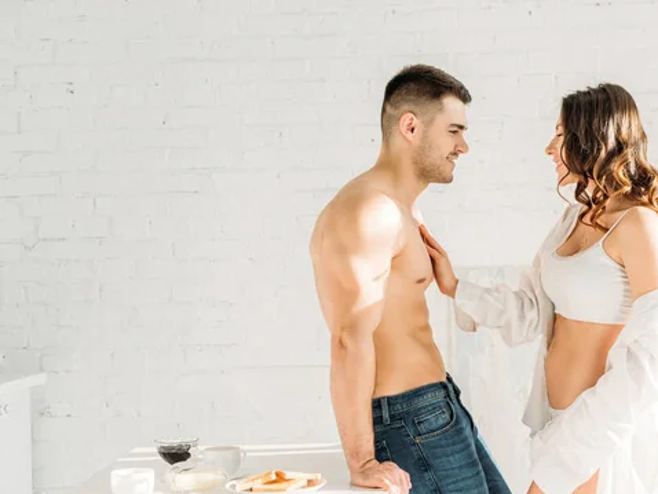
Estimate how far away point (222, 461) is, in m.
2.19
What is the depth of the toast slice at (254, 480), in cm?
205.1
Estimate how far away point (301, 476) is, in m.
2.08
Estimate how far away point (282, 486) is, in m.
2.02
